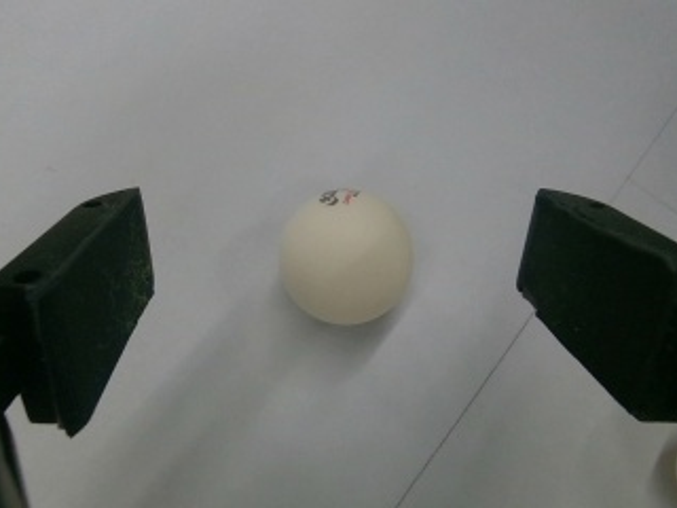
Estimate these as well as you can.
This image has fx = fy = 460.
The white ball at x=345, y=257 is roughly 1.5 inches across.
